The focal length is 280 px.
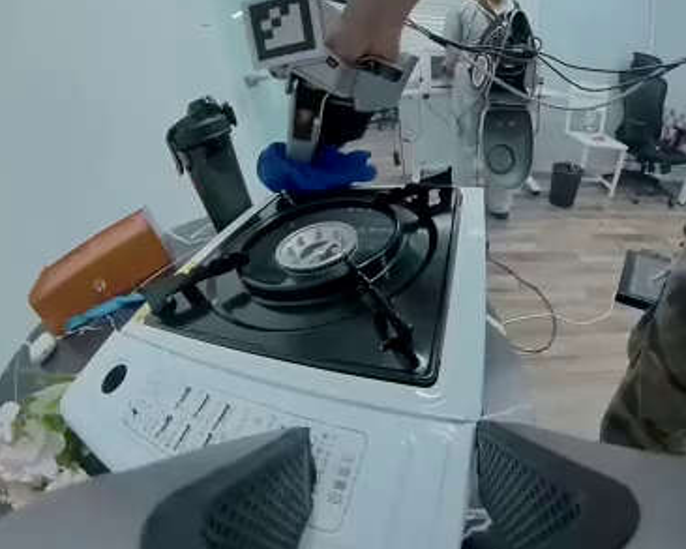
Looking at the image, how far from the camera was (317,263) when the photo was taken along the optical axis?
8.21 inches

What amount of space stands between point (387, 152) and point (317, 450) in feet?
10.963

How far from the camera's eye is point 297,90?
0.811 feet

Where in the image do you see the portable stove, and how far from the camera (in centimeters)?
(388, 416), 11.0 centimeters

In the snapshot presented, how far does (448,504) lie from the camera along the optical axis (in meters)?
0.092

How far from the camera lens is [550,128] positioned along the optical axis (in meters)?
1.824

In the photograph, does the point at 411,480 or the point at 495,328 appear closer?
the point at 411,480

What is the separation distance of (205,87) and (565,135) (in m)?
2.645

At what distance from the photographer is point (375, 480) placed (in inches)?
3.57

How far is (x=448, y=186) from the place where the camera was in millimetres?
265

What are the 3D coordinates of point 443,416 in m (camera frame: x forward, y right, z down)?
(0.110, 0.042, 0.063)

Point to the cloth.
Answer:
[315, 165]

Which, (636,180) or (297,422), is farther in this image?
(636,180)

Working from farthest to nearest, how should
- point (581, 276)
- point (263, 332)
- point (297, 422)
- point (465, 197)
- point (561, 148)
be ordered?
point (561, 148), point (581, 276), point (465, 197), point (263, 332), point (297, 422)

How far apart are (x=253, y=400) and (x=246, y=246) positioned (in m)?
0.155

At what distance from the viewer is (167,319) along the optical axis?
0.642ft

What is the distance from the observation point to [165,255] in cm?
46.3

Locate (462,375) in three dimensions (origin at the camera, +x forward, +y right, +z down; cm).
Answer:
(12.4, 5.7, 5.0)

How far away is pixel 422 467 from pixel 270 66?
299 mm
